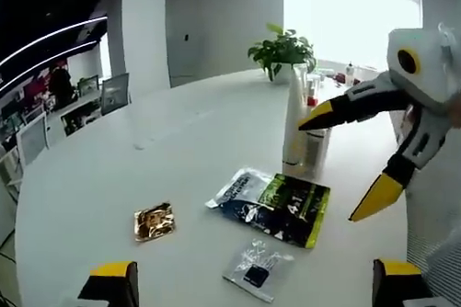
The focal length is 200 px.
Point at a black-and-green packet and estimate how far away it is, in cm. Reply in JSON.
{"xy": [283, 206], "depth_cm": 27.6}
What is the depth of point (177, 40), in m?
2.753
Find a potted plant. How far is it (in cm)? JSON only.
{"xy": [275, 55], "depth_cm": 90.7}
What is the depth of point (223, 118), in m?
0.560
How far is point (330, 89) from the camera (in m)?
0.976
